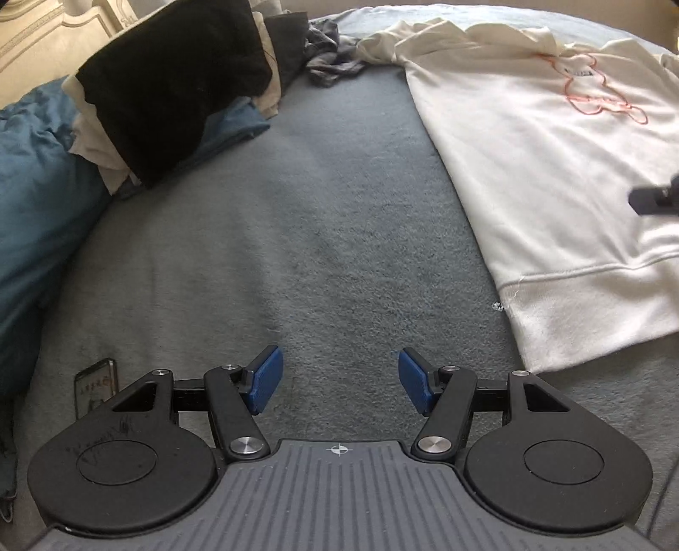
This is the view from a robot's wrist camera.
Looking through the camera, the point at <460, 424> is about 7.0 centimeters away.
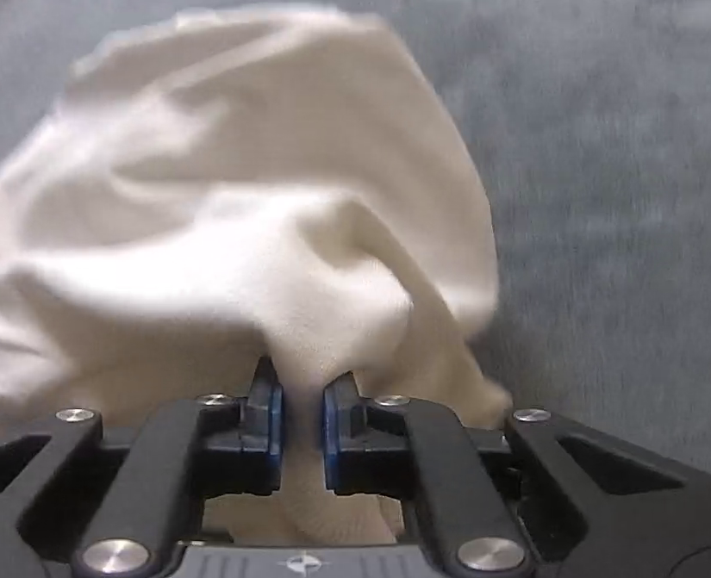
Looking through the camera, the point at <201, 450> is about 8.8 centimeters away.
